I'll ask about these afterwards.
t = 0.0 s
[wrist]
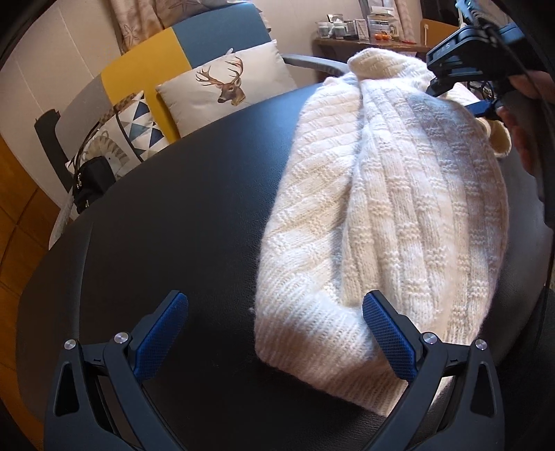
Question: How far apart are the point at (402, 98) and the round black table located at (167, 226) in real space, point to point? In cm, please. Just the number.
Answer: 32

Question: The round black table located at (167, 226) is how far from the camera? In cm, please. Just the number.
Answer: 26

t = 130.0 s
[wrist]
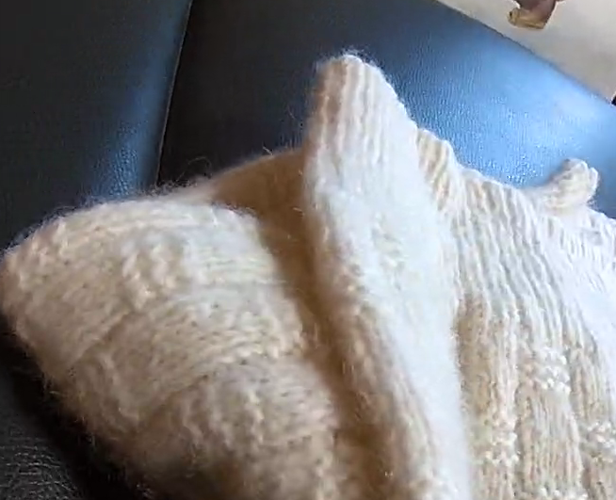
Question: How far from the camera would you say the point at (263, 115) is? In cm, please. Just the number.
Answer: 21

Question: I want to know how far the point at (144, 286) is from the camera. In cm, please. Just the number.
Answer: 11

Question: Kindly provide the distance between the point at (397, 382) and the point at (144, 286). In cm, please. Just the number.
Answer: 5

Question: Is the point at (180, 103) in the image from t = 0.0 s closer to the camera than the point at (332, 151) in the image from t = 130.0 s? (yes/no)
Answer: No

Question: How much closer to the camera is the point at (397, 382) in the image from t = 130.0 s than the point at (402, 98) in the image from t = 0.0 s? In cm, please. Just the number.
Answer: 6

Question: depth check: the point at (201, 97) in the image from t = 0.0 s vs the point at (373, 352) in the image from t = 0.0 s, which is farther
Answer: point at (201, 97) in the image from t = 0.0 s

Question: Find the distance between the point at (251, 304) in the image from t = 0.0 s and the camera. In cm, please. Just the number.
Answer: 18

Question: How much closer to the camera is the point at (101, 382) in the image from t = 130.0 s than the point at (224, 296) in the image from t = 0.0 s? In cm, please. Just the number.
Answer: 9

